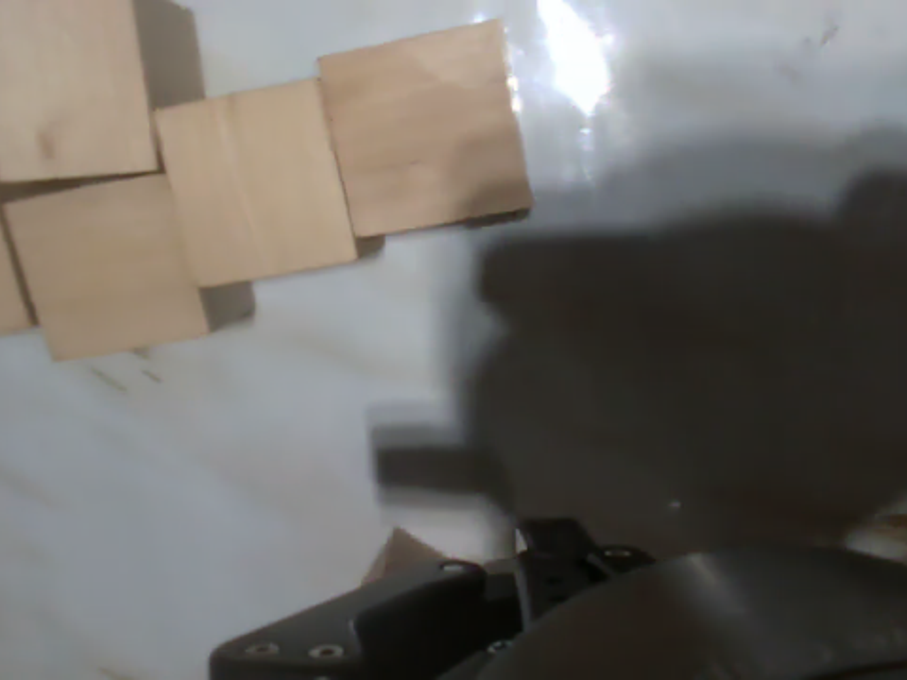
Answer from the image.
What would you say the width of the block at [426, 135] is? Use mm. Digits only.
Answer: 48
What's the distance to the block at [426, 135] from the camera position? Use mm. Digits only.
Answer: 227
